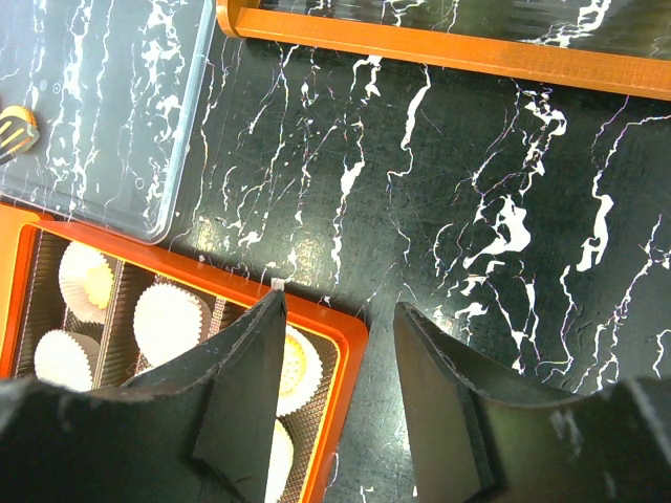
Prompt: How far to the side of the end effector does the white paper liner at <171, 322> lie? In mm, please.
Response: Left: 138 millimetres.

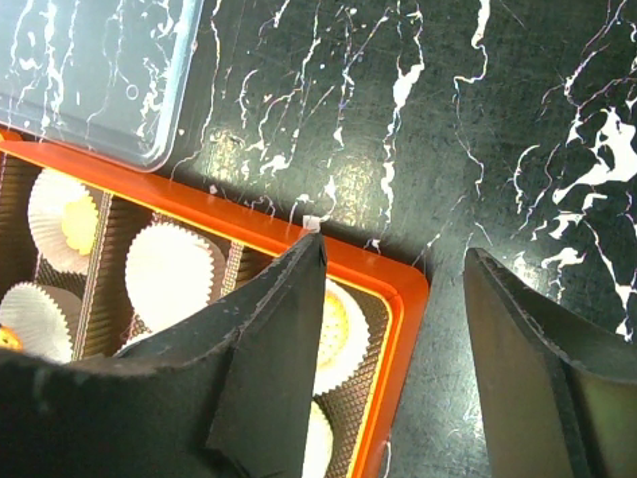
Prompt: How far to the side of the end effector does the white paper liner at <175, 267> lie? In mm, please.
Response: Left: 138 millimetres.

